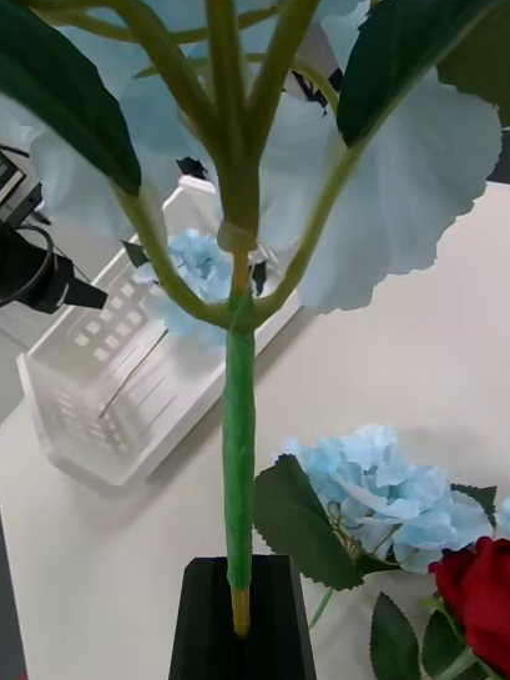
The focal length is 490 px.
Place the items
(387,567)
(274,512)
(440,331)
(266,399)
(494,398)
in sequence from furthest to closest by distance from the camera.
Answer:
(266,399), (440,331), (494,398), (387,567), (274,512)

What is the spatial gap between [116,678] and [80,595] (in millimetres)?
106

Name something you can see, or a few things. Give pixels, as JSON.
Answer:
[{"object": "pale bloom", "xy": [402, 190]}]

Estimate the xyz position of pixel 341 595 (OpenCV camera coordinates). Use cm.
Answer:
(6.6, 19.7, 38.3)

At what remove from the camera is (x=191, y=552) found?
18.95 inches

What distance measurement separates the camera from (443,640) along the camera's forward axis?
0.315 m

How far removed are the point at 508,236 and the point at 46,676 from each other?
64.0 centimetres

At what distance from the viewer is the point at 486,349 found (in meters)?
0.431

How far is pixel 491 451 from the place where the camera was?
0.382m

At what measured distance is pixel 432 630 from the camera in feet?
1.056

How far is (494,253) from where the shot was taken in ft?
1.580

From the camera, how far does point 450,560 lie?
314 millimetres

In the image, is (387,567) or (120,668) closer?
(387,567)

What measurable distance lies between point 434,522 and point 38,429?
41.8 cm

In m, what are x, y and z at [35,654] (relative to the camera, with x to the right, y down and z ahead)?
(-0.236, 0.339, 0.520)

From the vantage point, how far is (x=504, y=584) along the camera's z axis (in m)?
0.275

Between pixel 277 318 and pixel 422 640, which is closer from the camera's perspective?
pixel 422 640

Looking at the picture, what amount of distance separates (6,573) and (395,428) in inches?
71.91
